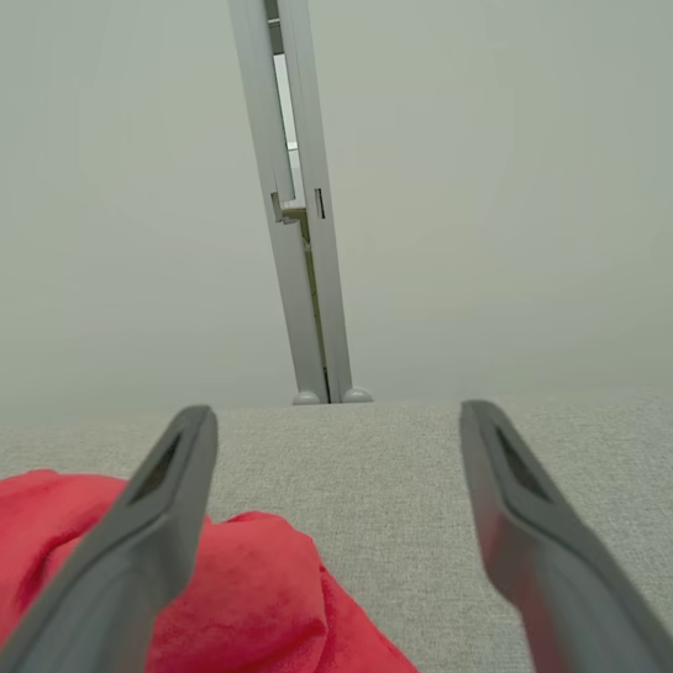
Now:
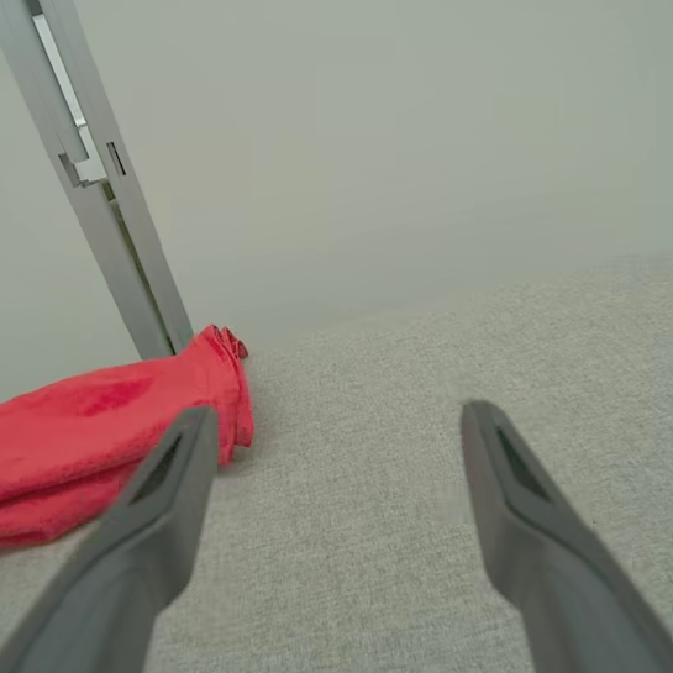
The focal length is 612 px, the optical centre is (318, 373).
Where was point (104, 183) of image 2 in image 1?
[303, 221]
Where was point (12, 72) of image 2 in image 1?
[248, 116]
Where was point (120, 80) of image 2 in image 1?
[340, 136]
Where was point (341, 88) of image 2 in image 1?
[547, 170]
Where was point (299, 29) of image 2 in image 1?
[518, 110]
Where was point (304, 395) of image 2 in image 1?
hidden
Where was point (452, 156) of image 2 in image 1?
[646, 250]
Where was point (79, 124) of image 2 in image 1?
[294, 168]
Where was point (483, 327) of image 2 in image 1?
out of view
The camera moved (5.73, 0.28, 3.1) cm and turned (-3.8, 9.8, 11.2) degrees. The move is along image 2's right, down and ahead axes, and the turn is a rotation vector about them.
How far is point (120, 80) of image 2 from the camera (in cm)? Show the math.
Match in image 1: (340, 136)
Lens distortion: small
With the camera's turn undone = (340, 136) rotated by (3.8, -9.8, -11.2) degrees = (182, 95)
Disparity in x = 182 − 120 = 62 px
Pixels from centre = 182 − 318 = -136 px
Depth = (focal length × move right − pixels from centre × move ahead) ÷ disparity = (612 × 5.73 − (-136) × 3.1) ÷ 62 = (3506.76 − (-421.6)) ÷ 62 = 3928.36 ÷ 62 = 63.4 cm
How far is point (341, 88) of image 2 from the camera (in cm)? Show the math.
Match in image 1: (547, 170)
Lens distortion: small
With the camera's turn undone = (547, 170) rotated by (3.8, -9.8, -11.2) degrees = (393, 103)
Disparity in x = 393 − 341 = 52 px
Pixels from centre = 393 − 318 = 75 px
Depth = (focal length × move right − pixels from centre × move ahead) ÷ disparity = (612 × 5.73 − 75 × 3.1) ÷ 52 = (3506.76 − 232.5) ÷ 52 = 3274.26 ÷ 52 = 63.0 cm
